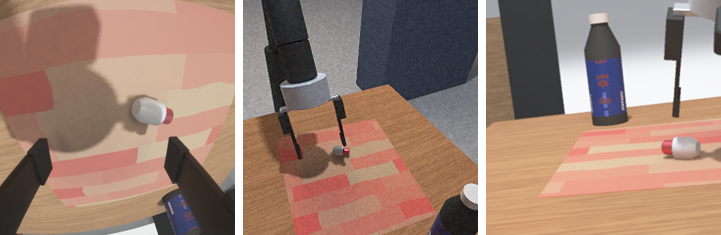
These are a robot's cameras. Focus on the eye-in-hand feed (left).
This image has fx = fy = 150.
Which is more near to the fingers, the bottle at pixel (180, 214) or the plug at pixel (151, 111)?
closer: the plug
